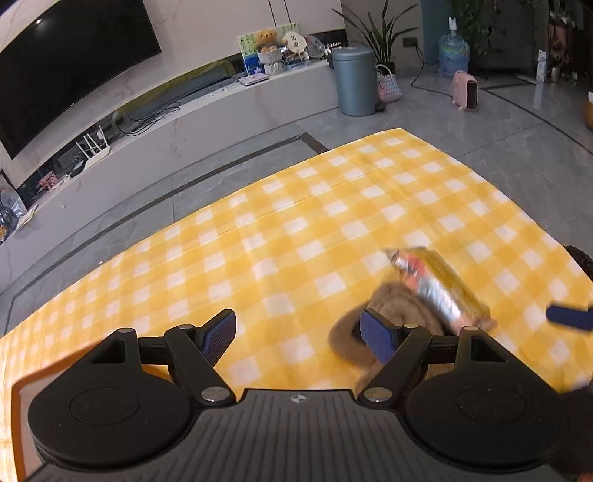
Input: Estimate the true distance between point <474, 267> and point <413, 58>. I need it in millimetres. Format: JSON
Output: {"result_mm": 2338}
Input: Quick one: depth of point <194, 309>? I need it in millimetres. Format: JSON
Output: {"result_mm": 319}
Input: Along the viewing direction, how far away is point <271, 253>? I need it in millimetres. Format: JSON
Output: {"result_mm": 353}
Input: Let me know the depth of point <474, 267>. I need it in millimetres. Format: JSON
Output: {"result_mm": 278}
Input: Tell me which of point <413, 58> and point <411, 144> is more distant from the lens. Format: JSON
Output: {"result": "point <413, 58>"}
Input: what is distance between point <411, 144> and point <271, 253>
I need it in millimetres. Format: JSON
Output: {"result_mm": 334}
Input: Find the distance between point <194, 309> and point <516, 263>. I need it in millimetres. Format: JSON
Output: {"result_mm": 403}
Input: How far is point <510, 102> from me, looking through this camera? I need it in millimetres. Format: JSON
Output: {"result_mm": 1411}
